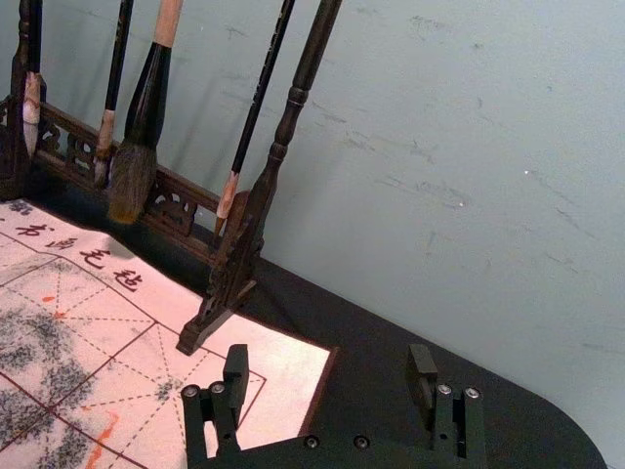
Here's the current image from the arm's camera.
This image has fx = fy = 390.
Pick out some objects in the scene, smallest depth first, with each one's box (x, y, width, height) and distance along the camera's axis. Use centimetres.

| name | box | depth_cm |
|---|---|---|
| white calligraphy mat | [0, 200, 329, 269] | 25.2 |
| calligraphy brush | [108, 0, 75, 224] | 29.2 |
| calligraphy brush | [95, 0, 39, 189] | 31.6 |
| calligraphy brush | [22, 0, 21, 158] | 32.3 |
| dark wooden brush stand | [0, 0, 341, 355] | 42.4 |

